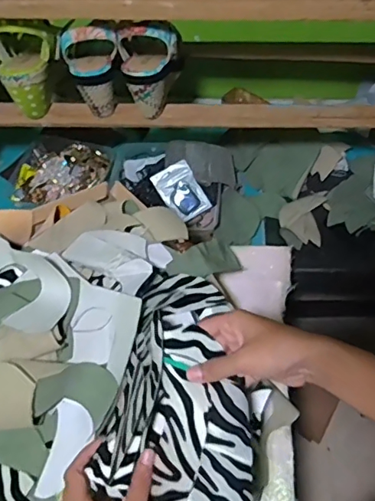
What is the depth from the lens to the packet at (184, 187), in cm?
90.6
